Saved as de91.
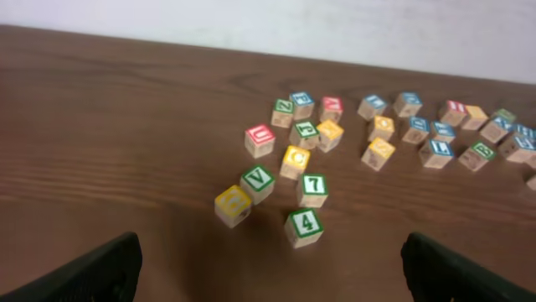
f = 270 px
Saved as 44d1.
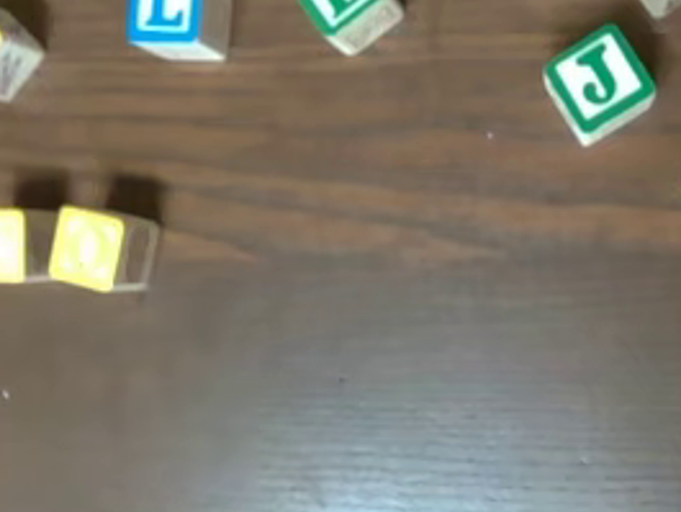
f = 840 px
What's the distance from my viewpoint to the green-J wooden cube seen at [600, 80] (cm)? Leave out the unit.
29.6
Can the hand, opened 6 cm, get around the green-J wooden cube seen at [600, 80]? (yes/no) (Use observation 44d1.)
Yes
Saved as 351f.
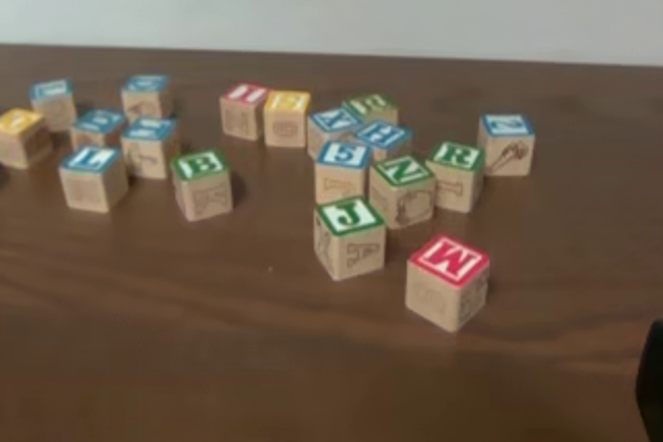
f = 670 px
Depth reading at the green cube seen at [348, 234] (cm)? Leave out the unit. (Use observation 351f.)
34.6
